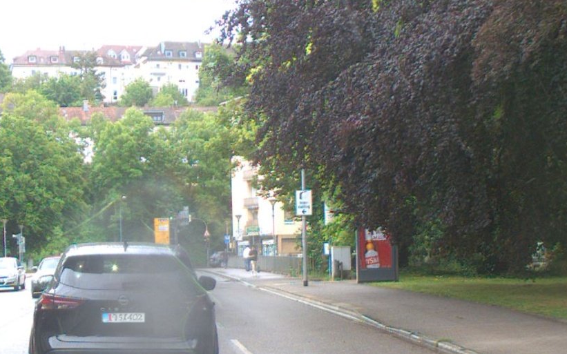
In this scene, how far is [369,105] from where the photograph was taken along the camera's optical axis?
67.5 ft

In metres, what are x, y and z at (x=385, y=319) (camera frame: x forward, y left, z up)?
(23.49, -2.12, -2.84)

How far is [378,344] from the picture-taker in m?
18.9

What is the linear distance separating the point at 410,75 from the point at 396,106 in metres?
0.70

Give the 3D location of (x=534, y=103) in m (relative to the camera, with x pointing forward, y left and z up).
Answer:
(26.31, -5.68, 1.57)

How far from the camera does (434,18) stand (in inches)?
891

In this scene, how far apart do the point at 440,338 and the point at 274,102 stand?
1356 cm

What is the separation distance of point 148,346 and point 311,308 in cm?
1989

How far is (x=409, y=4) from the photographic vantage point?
77.4ft

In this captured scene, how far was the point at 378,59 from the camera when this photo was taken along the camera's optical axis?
24560 mm

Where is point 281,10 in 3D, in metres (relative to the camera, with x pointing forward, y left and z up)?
(31.67, 0.08, 4.43)

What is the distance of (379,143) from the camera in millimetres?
23442

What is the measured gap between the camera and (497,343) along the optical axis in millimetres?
17651

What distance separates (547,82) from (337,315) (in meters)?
6.83

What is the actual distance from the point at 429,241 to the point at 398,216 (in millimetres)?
9193

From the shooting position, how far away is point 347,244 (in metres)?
48.9

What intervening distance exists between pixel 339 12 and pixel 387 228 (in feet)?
37.2

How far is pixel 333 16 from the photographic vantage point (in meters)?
25.2
